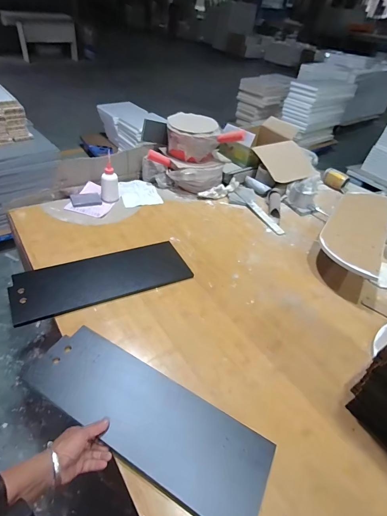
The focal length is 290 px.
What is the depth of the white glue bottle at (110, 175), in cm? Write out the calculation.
Opposite edges: (110, 153), (109, 203)
Real size ≈ 17.4 cm
Size in pixels = sqrt((110 - 109)^2 + (203 - 153)^2) = 50 px
Distance = focal length * real size / size in pixels = 290 * 17.4 / 50 = 100.9 cm
